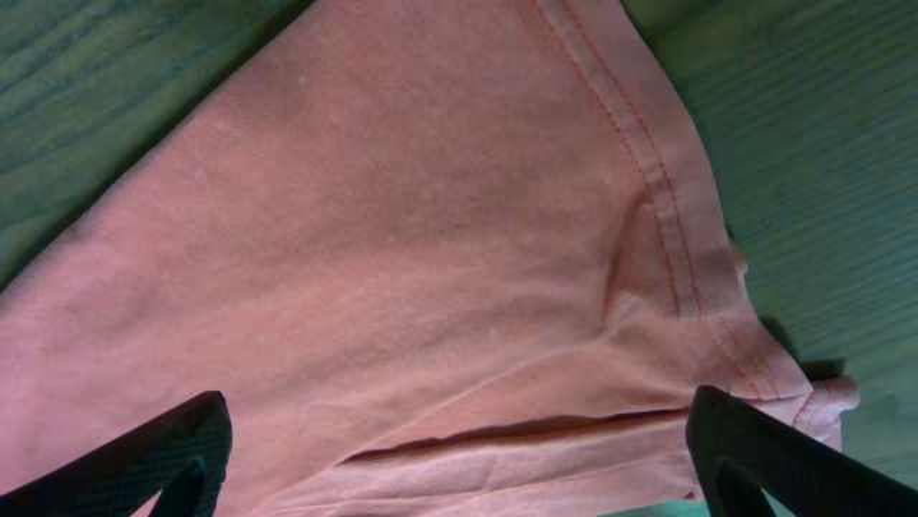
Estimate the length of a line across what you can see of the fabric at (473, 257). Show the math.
Physical size ≈ 24.7 cm
Opposite edges: (39, 257), (740, 257)
Size in pixels = 740 − 39 = 701 px
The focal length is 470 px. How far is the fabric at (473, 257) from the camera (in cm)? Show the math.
Depth = focal length × physical size / size in pixels = 470 × 24.7 / 701 = 16.6 cm
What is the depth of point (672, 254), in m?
0.17
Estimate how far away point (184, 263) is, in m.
0.16
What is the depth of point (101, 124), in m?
0.14
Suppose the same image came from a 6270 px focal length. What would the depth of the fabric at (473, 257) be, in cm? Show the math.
Depth = focal length × physical size / size in pixels = 6270 × 24.7 / 701 = 220.9 cm
